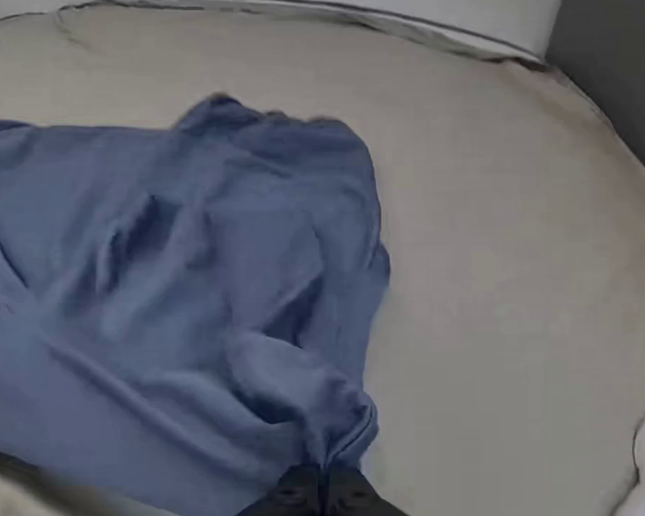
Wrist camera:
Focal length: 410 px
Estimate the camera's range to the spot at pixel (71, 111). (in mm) Close to 509mm.
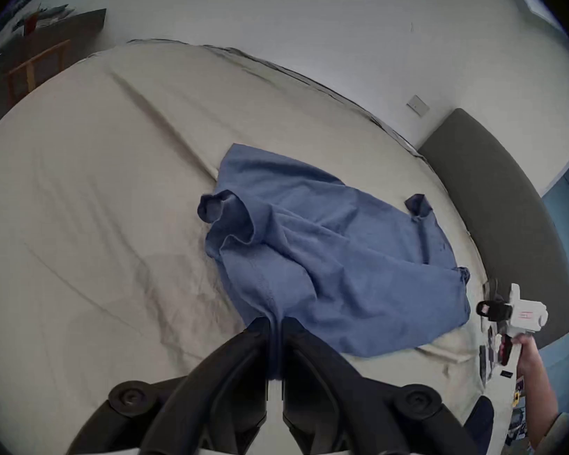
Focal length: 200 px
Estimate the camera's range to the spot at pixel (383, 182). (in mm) Close to 480mm.
